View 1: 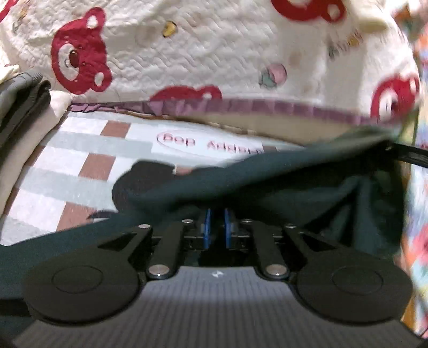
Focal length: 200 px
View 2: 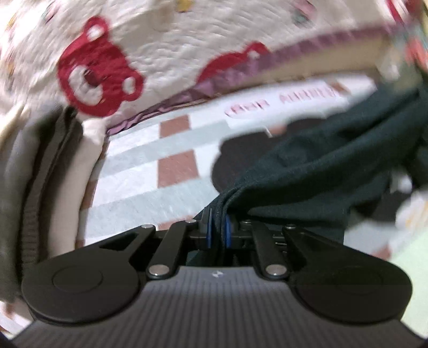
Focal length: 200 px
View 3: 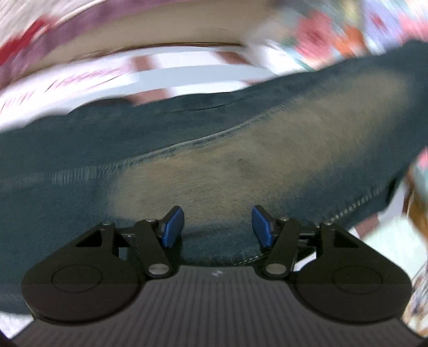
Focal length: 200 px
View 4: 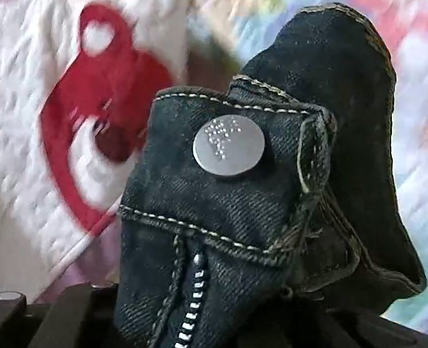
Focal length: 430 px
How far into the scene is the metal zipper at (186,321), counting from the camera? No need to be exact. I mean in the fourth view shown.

In camera coordinates, the metal zipper at (186,321) has a depth of 8 cm.

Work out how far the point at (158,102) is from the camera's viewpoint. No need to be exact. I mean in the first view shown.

The distance from the camera to the point at (158,102) is 50 cm.

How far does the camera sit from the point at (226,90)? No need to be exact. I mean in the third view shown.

The camera is separated from the point at (226,90) by 32 cm.

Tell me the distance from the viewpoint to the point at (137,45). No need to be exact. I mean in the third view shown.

From the lens, the point at (137,45) is about 34 cm away.

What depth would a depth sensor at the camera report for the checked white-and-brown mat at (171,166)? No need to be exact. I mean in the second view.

Along the camera's viewing axis, the checked white-and-brown mat at (171,166) is 33 cm out.

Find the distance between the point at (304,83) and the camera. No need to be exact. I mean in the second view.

The estimated depth of the point at (304,83) from the camera is 45 cm.

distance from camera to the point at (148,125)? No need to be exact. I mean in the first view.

The point at (148,125) sits 49 cm from the camera.

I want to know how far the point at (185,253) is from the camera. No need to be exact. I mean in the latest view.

The distance between the lens and the point at (185,253) is 8 cm.

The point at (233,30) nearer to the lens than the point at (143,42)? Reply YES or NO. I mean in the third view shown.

NO

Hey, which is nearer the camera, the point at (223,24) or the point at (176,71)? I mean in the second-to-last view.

Looking at the point at (223,24) and the point at (176,71), what sits nearer the lens is the point at (176,71).

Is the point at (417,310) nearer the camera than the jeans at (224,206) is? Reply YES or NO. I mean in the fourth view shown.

NO

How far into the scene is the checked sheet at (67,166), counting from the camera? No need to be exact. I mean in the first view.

Looking through the camera, the checked sheet at (67,166) is about 33 cm away.

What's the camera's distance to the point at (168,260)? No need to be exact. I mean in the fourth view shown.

The point at (168,260) sits 8 cm from the camera.

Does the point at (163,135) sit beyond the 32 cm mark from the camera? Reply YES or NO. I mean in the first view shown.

YES

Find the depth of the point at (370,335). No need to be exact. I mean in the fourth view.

The depth of the point at (370,335) is 8 cm.

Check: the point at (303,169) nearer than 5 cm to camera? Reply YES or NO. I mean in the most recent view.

NO

